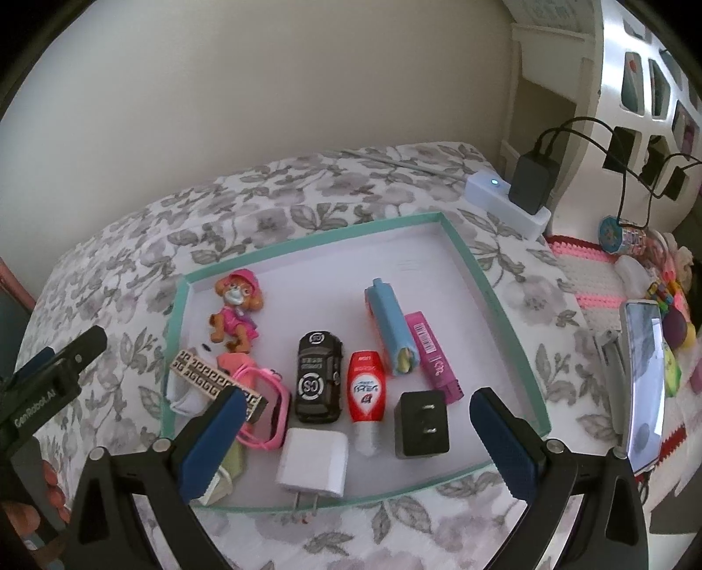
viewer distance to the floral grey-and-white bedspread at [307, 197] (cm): 35
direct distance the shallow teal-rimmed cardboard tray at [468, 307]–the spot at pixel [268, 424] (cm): 20
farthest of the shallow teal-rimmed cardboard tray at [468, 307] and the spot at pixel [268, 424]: shallow teal-rimmed cardboard tray at [468, 307]
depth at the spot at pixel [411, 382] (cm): 20
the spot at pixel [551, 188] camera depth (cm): 22
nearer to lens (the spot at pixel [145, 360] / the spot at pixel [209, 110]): spot at pixel [145, 360]
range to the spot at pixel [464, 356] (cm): 20
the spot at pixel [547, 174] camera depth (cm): 20
